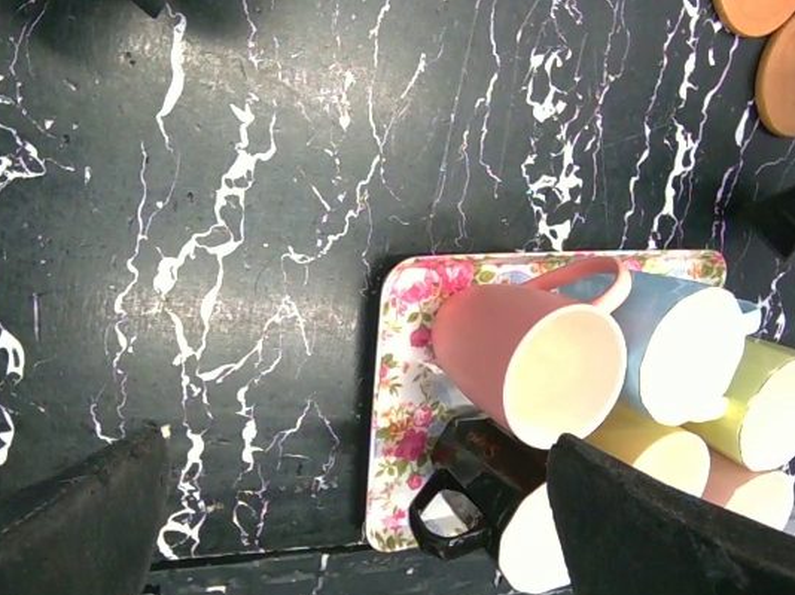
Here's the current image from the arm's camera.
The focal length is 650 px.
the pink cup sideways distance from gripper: Right by 86 millimetres.
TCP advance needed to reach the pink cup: 137 millimetres.
